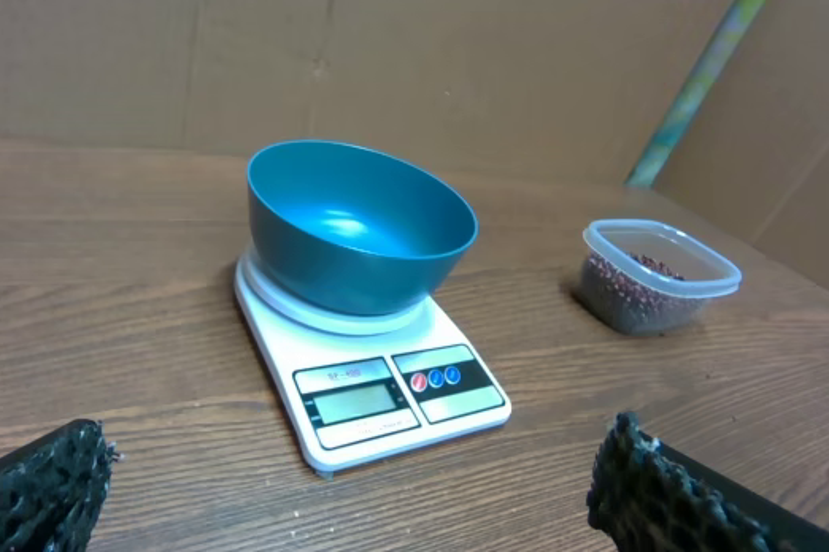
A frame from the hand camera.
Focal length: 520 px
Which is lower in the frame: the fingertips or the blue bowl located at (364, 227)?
The fingertips are lower in the frame.

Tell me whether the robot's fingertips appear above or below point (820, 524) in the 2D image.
The robot's fingertips appear above point (820, 524) in the 2D image.

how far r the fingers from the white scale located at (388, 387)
239 millimetres.

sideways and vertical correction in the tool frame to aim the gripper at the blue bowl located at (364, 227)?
To center the blue bowl located at (364, 227) on the tool axis, the gripper moves 3 millimetres to the right and 94 millimetres down.

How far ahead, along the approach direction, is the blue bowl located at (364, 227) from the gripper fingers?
346 millimetres or so.

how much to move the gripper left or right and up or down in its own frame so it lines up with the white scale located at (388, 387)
Shift 18 millimetres to the right and 141 millimetres down.

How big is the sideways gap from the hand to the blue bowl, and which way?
About 3 millimetres to the right, I think.

